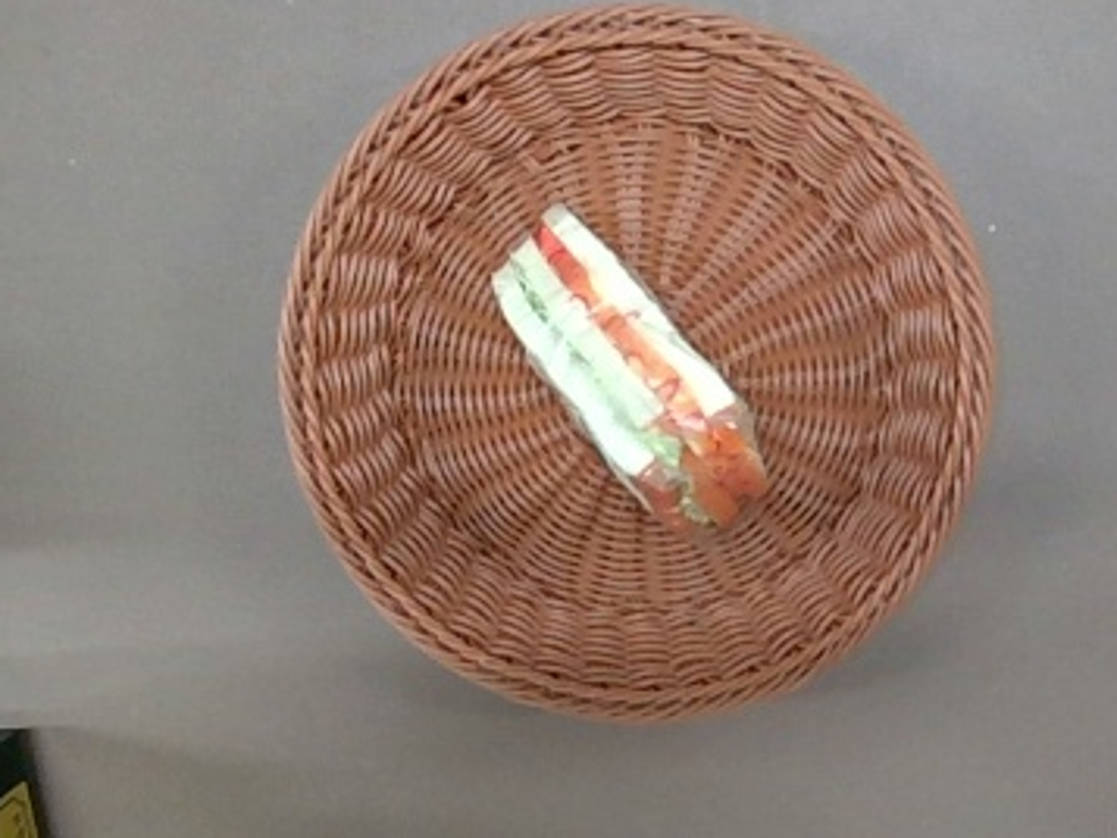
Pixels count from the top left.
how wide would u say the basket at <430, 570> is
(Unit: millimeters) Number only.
292
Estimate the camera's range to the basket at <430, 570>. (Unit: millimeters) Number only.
534
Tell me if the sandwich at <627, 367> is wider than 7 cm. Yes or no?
no
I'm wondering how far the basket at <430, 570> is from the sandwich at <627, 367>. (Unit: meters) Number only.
0.151
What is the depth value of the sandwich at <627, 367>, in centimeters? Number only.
44.5
